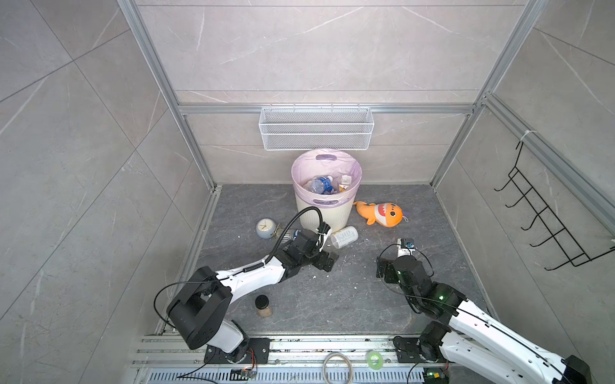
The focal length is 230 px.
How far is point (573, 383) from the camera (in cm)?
44.7
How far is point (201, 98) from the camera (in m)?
0.908
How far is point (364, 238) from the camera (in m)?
1.026
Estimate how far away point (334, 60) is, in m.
0.806
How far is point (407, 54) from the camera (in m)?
0.796
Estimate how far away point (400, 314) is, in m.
0.829
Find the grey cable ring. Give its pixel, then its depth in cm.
(323, 368), 71.1 cm
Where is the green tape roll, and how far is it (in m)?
(378, 366), 0.726 m
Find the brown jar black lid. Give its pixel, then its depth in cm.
(264, 309), 75.1 cm
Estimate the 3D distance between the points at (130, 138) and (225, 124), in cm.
36.6
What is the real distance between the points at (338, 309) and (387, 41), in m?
0.927
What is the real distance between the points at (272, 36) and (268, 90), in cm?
18.0
